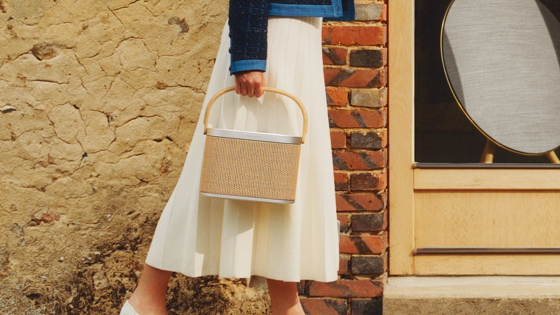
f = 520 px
Question: Please tell me the depth of the wooden speaker handle as seen from the camera.
Answer: 1.46 m

Question: How far is point (188, 207) from where the picture was taken?
Answer: 1.54 m

Question: Between the woven speaker cover at (250, 168) and the white pleated skirt at (257, 222), what's the distance?
Answer: 0.20 m

Question: What is the Euclidean distance between the wooden speaker handle at (264, 88) and the blue denim trim at (248, 65)?
Answer: 0.08 m

Question: If I'm looking through this camera, how far away is the blue denim trim at (248, 65)?
Answer: 1.42 m

